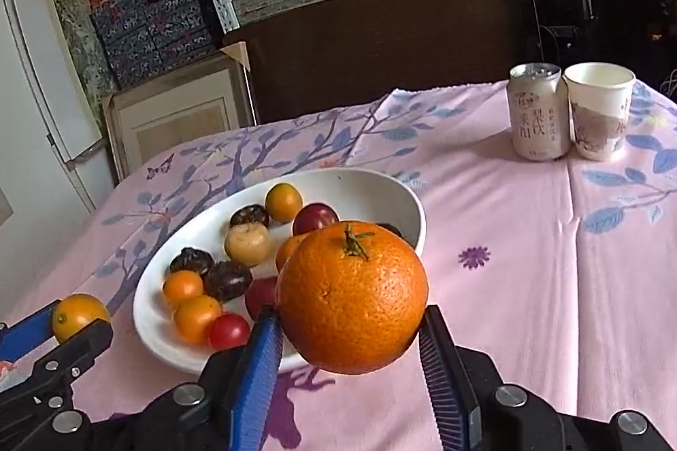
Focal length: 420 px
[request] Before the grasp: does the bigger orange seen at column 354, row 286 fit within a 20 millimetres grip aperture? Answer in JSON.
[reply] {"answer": false}
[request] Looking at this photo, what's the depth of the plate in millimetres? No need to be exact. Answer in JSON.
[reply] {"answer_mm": 393}
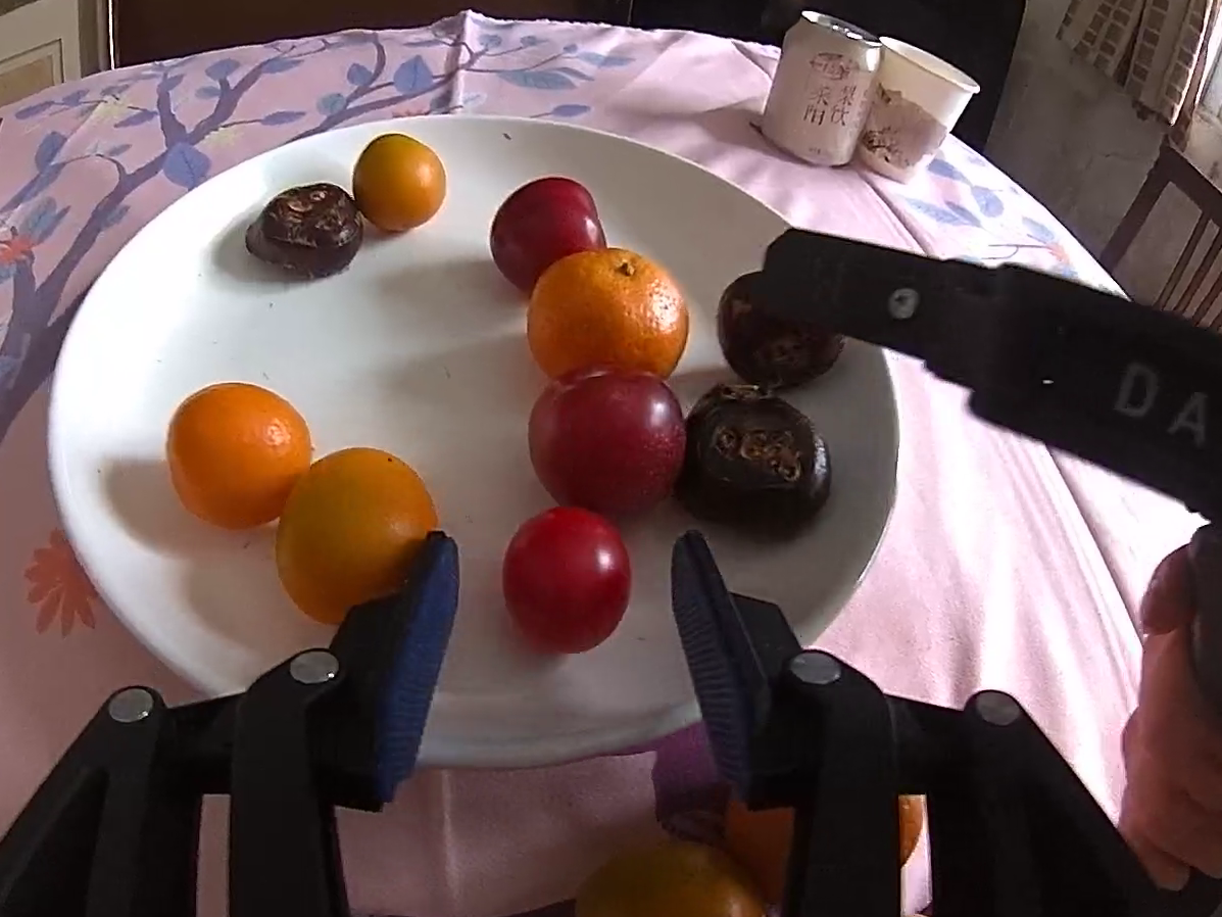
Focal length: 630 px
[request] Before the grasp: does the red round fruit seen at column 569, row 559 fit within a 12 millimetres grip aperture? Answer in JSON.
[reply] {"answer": false}
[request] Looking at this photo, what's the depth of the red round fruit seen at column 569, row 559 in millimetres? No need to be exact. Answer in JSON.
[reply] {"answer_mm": 119}
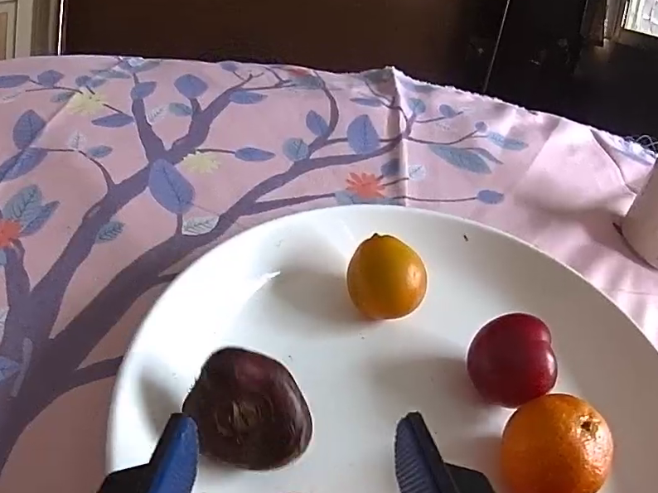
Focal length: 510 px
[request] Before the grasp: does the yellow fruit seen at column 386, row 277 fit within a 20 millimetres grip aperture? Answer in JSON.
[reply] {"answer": false}
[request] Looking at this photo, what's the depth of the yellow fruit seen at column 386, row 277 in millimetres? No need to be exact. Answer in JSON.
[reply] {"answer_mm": 222}
